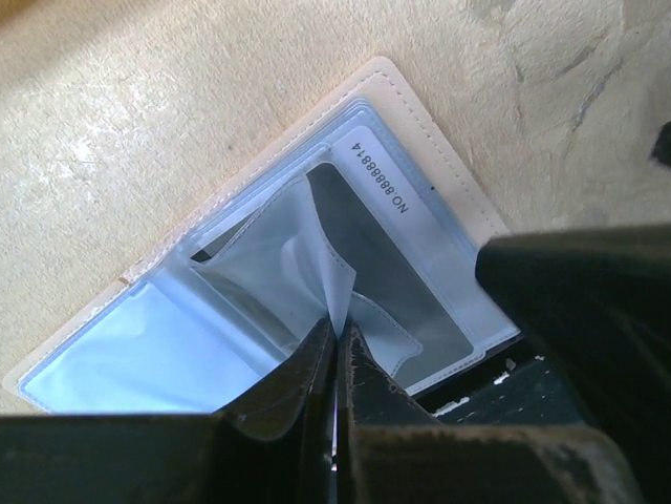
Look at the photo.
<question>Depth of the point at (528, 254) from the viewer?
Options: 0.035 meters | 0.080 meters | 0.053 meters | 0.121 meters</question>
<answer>0.080 meters</answer>
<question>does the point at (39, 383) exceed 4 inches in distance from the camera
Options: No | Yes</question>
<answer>Yes</answer>
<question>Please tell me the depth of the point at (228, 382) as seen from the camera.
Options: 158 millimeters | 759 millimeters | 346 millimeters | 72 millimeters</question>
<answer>158 millimeters</answer>
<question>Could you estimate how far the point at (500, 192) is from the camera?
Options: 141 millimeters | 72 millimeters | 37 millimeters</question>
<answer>141 millimeters</answer>
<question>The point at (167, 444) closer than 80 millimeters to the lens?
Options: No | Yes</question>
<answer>Yes</answer>
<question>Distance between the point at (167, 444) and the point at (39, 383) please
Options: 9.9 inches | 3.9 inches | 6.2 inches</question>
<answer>6.2 inches</answer>
